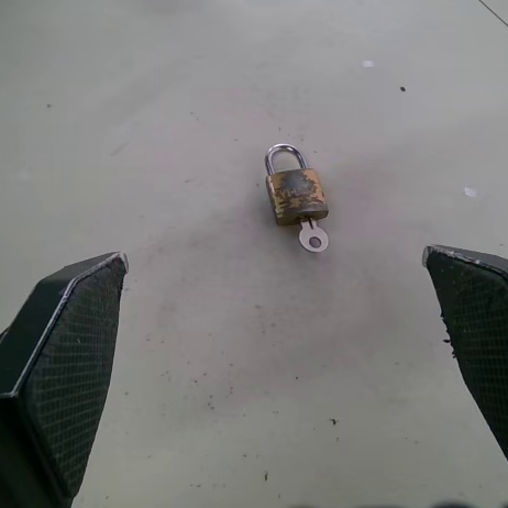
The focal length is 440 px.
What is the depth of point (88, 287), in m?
0.079
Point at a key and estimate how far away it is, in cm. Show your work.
Pixel: (313, 234)
Opposite edges: (299, 236), (327, 236)
Span in the image = 327 - 299 = 28 px
Real span ~ 1.2 cm
Depth = focal length * real span / span in the image = 440 * 1.2 / 28 = 18.9 cm
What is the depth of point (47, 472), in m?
0.063
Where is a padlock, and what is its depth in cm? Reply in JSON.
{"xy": [296, 192], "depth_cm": 19.6}
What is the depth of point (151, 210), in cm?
20.4
